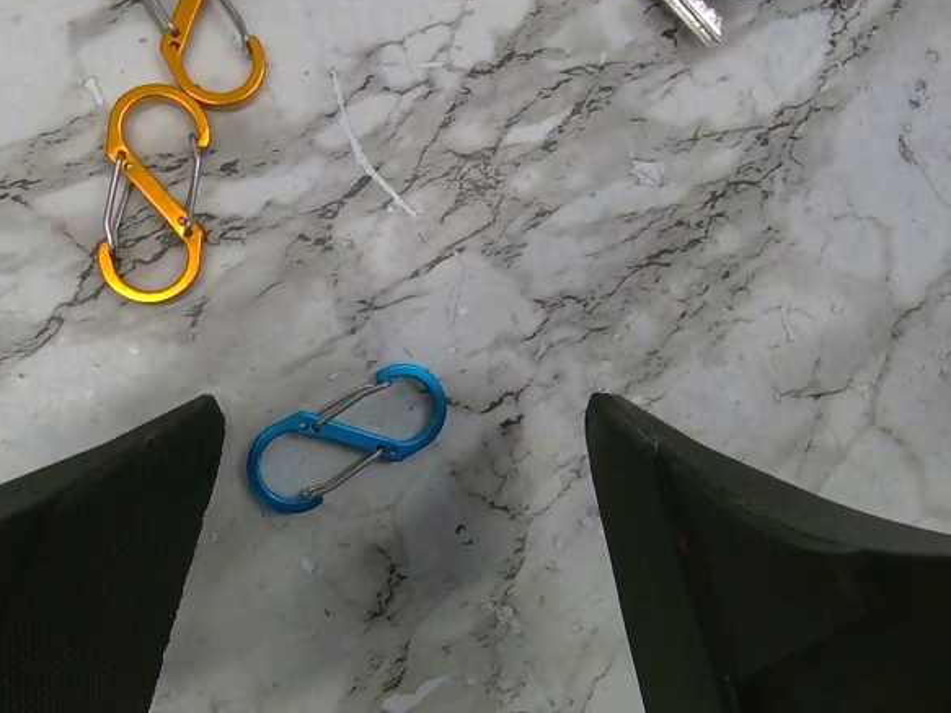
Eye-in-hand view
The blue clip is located 25 millimeters from the end effector's fingertips.
